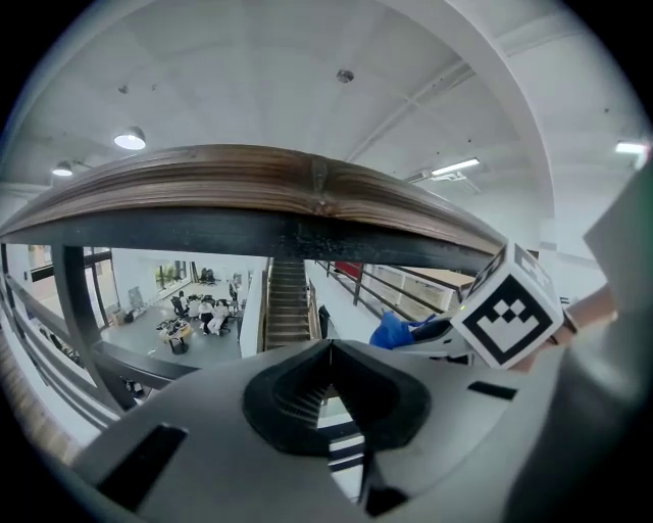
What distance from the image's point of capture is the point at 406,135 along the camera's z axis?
2.606 metres

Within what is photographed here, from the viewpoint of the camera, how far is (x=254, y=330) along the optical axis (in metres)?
2.839

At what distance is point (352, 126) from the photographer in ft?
9.353

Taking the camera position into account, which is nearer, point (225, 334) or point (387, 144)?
point (387, 144)

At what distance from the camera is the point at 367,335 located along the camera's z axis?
4.919ft

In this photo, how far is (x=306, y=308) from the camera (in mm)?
4639

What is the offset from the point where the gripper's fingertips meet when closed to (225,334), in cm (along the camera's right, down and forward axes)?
(-362.6, 246.6, 441.5)

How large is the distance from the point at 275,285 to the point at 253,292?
2.048 meters

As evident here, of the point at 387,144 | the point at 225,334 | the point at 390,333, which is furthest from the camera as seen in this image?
the point at 225,334

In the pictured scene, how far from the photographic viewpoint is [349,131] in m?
3.064

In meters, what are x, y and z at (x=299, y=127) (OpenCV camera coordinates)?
(-0.734, -3.363, 3.045)

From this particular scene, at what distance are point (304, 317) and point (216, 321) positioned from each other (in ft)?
10.525

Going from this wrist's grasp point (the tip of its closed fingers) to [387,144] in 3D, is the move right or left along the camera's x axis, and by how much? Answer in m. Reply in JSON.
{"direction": "right", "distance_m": 1.442}

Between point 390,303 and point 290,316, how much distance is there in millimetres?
3643

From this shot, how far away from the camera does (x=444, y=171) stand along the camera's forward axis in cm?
274.4

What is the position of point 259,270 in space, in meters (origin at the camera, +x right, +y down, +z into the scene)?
(-1.747, 0.185, 3.674)

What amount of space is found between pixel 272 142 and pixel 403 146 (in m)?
3.611

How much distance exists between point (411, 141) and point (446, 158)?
1066 millimetres

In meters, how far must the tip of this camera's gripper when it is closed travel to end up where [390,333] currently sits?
0.139

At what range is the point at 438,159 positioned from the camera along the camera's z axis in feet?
9.984

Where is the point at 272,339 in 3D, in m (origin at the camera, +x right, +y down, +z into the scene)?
(-1.499, 2.052, 3.727)

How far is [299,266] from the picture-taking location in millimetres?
5804

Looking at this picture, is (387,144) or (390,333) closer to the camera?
(390,333)

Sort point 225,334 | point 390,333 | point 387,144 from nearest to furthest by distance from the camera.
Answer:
point 390,333, point 387,144, point 225,334

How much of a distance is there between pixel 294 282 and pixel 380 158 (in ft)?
15.738
